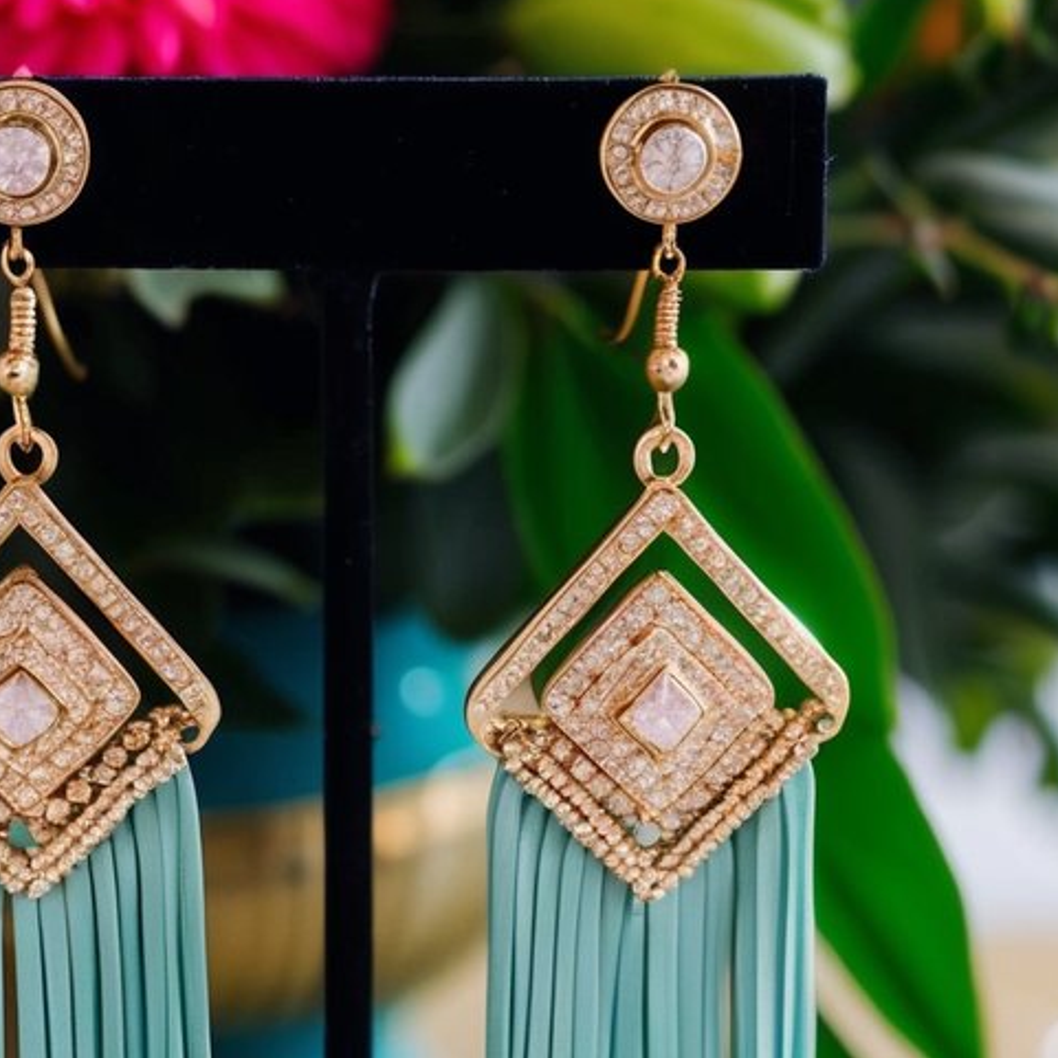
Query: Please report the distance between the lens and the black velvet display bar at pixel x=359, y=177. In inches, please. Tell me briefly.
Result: 10.0 inches from the camera.
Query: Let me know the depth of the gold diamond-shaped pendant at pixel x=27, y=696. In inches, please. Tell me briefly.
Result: It's roughly 10.2 inches from the lens.
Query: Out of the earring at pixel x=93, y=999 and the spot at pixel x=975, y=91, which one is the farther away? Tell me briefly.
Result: That would be the spot at pixel x=975, y=91.
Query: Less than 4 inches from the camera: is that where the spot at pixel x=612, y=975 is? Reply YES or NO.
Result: NO
